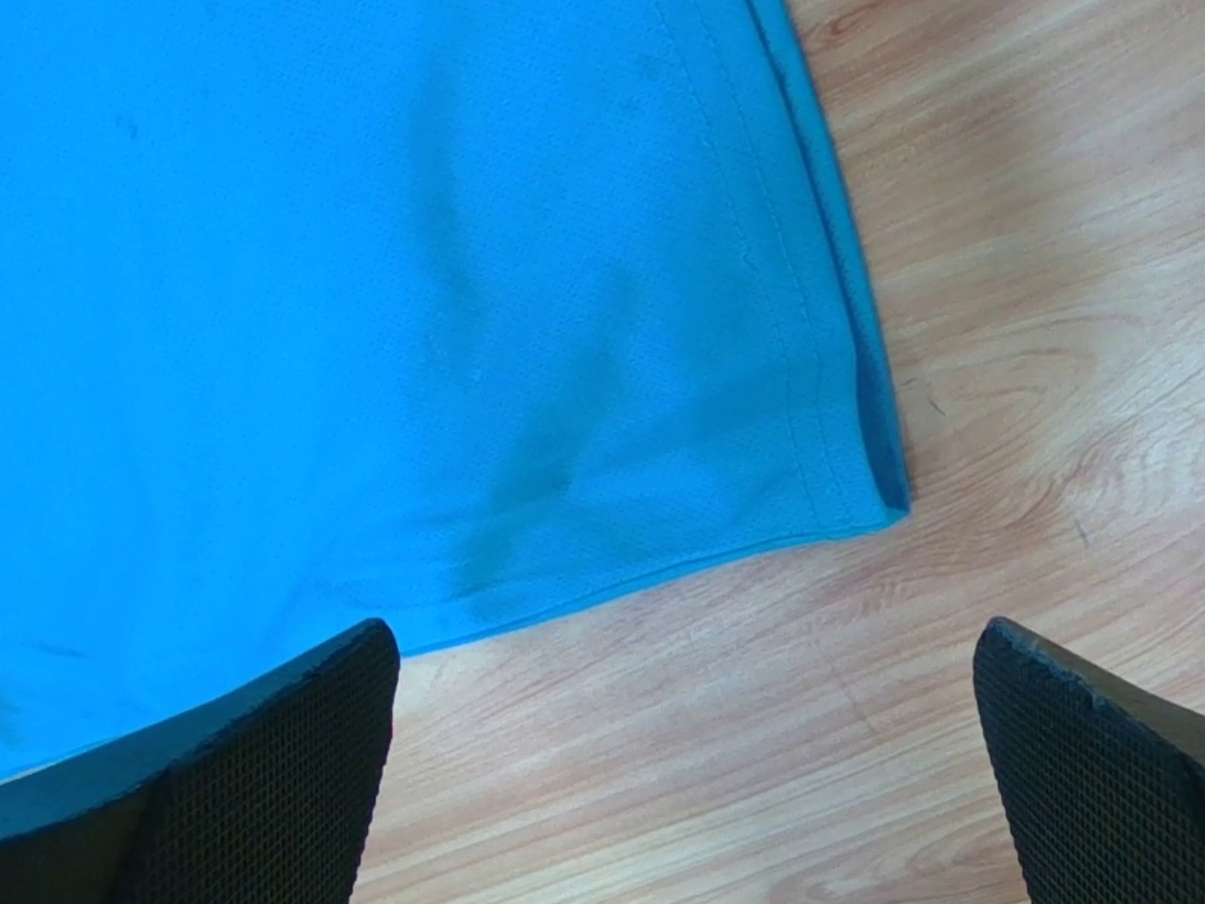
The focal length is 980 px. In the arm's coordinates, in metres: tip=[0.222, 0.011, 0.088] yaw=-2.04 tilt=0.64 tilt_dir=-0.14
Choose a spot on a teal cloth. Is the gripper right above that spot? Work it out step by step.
Teal cloth: at (305, 312)
Going straight down, the gripper lands at: (774, 498)
Offset right in the image ≈ -0.116 m
Offset up in the image ≈ 0.040 m
Image right, in the arm's axes = (cos(yaw), sin(yaw)) = (cos(-2.04), sin(-2.04)) = (-0.452, -0.892)
Image up, in the arm's axes = (-sin(yaw), cos(yaw)) = (0.892, -0.452)
Move = offset right × image right + offset up × image up = -0.116 × (-0.452, -0.892) + 0.040 × (0.892, -0.452) = (0.088, 0.085) m
Goal = tip + move = (0.222, 0.011) + (0.088, 0.085) = (0.310, 0.096) m
Length of the move = √(0.088² + 0.085²) = 0.122 m
Lined up (within 0.02 m)? 0.122 ≥ 0.02, so no
